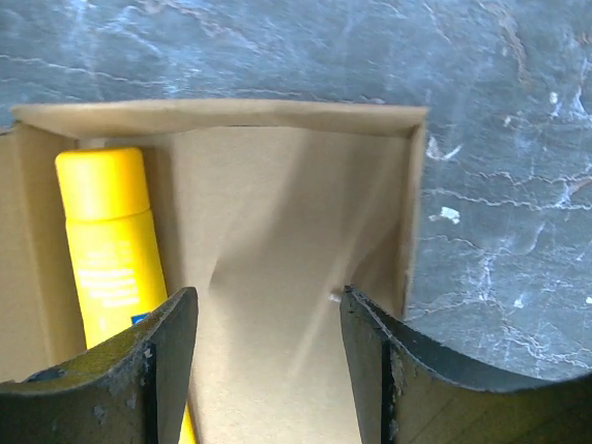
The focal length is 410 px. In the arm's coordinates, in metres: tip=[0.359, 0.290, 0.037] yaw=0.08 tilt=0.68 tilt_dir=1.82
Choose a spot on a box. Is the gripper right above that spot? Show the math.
Box: pixel (284, 201)
Spot straight below the gripper: (275, 281)
Gap right in the image ≈ 0.004 m
Gap up in the image ≈ 0.034 m
Image right, in the arm's axes = (cos(yaw), sin(yaw)) = (cos(0.08), sin(0.08)) = (0.997, 0.080)
Image up, in the arm's axes = (-sin(yaw), cos(yaw)) = (-0.080, 0.997)
Move = gap right * image right + gap up * image up = 0.004 * (0.997, 0.080) + 0.034 * (-0.080, 0.997) = (0.001, 0.034) m
New position = tip + move = (0.359, 0.290) + (0.001, 0.034) = (0.360, 0.324) m
Length of the move = sqrt(0.001^2 + 0.034^2) = 0.034 m
Lined up (within 0.02 m)? 0.034 >= 0.02, so no
